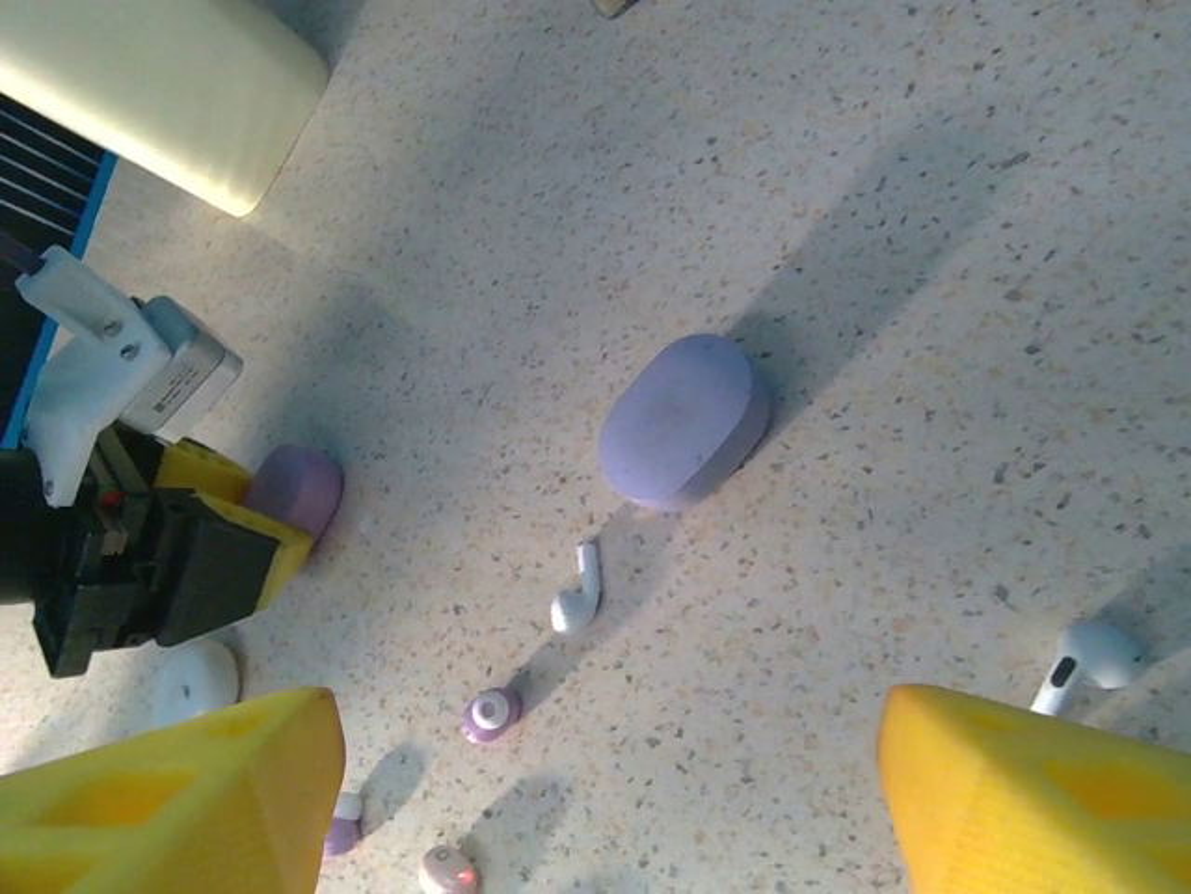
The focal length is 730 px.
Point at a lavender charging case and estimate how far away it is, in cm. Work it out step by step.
Location: (689, 419)
Edge pixels: (617, 491), (748, 359)
Size in the image = sqrt((748 - 617)^2 + (491 - 359)^2) = 186 px
Physical size: about 5.7 cm
Distance from the camera = focal length * physical size / size in the image = 730 * 5.7 / 186 = 22.4 cm
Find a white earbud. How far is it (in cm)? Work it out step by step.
Location: (1098, 652)
Edge pixels: (1056, 661), (1119, 688)
Size in the image = sqrt((1119 - 1056)^2 + (688 - 661)^2) = 69 px
Physical size: about 1.6 cm
Distance from the camera = focal length * physical size / size in the image = 730 * 1.6 / 69 = 16.9 cm
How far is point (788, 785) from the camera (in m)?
0.203
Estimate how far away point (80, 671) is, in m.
0.258
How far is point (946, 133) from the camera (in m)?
0.230
